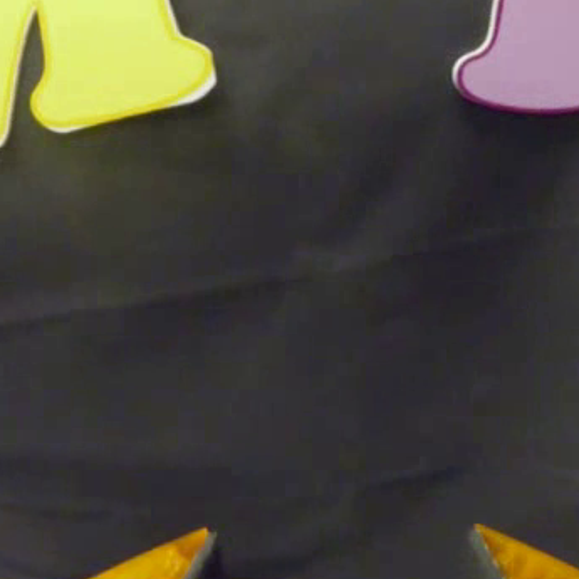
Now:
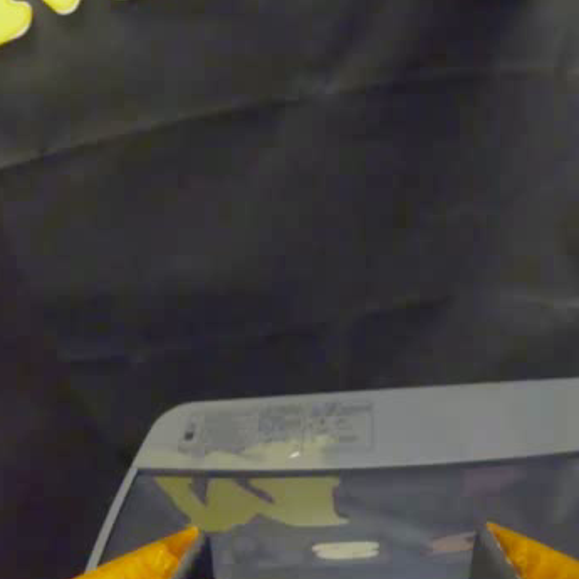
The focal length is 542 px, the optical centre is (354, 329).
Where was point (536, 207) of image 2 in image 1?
[578, 390]
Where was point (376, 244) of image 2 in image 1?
[391, 433]
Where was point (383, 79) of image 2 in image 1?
[409, 247]
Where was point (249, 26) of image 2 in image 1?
[235, 176]
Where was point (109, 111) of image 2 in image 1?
[62, 275]
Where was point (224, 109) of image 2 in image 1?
[204, 282]
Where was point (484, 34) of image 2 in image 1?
[539, 180]
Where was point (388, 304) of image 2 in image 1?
[401, 488]
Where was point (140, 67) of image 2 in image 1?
[93, 222]
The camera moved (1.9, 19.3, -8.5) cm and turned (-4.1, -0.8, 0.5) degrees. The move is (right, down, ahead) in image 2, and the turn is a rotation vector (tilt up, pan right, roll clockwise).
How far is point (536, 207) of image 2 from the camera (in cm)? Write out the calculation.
Same point in image 1: (578, 390)
Lens distortion: too large to triangulate
Estimated depth ≈ 58.6 cm
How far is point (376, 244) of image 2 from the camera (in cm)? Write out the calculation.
Same point in image 1: (391, 433)
Lens distortion: too large to triangulate
Estimated depth ≈ 62.2 cm
